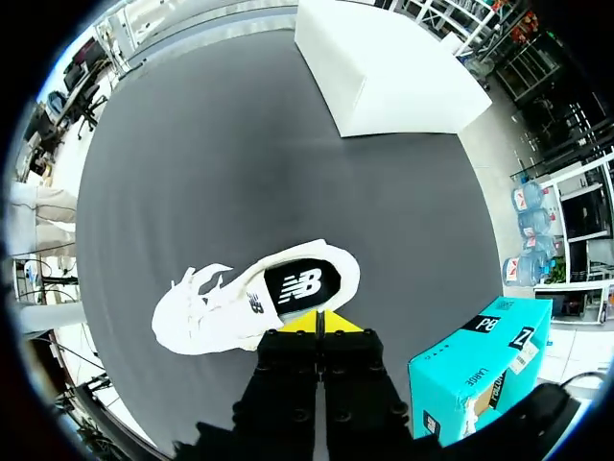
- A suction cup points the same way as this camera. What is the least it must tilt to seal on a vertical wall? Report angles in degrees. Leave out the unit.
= 80
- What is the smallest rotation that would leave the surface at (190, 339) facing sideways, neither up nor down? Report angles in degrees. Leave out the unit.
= 72
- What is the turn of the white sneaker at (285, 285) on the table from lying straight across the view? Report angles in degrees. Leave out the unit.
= 19
